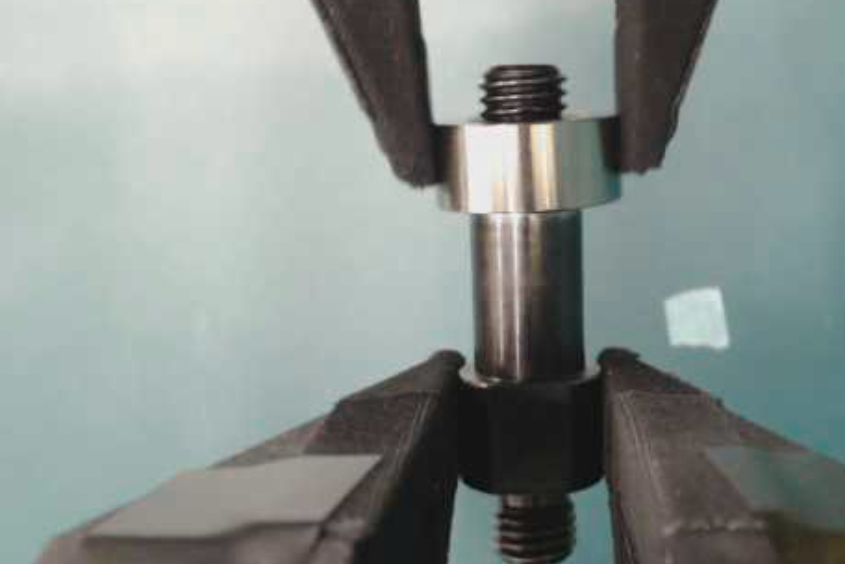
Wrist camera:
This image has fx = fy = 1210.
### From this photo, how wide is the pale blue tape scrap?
Around 1.2 centimeters across.

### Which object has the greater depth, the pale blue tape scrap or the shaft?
I'd go with the pale blue tape scrap.

